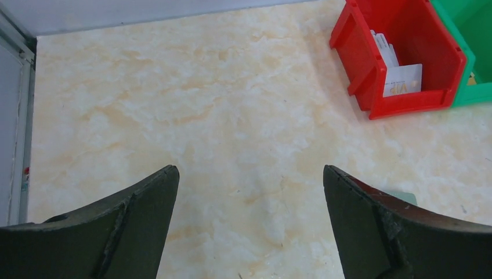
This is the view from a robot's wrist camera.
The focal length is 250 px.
What lateral offset do the fingertips have to make up to be aligned with the red bin near (405, 20), in cm? 23.7 centimeters right
Tell me whether the jaws would still fall short of the red bin near (405, 20) once pushed 20 centimeters along their axis. Reply YES or NO. YES
